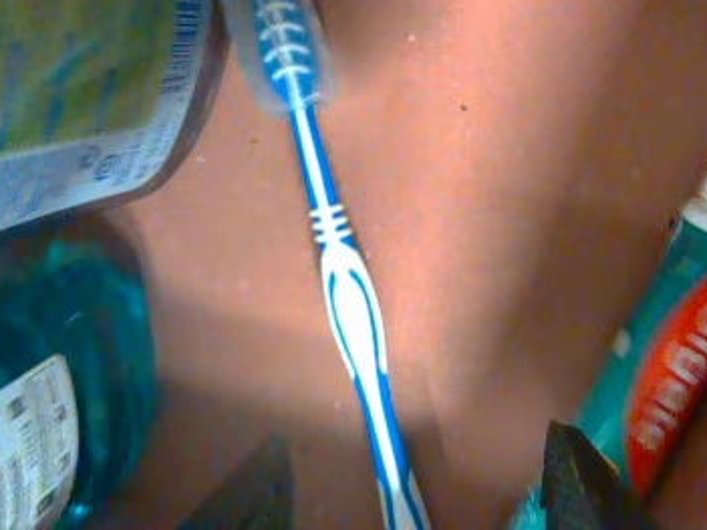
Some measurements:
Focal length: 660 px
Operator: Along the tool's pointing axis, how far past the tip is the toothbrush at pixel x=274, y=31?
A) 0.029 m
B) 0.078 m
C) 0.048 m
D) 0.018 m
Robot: B
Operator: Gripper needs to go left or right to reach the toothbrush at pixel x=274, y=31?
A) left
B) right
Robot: A
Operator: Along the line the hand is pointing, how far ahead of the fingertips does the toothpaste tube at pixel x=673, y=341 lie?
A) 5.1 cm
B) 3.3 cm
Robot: A
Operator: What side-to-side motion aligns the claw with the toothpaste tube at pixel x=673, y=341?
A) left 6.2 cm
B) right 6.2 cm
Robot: B
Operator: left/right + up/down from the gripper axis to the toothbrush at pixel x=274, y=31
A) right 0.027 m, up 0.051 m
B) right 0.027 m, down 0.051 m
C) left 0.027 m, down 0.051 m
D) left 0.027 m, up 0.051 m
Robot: D
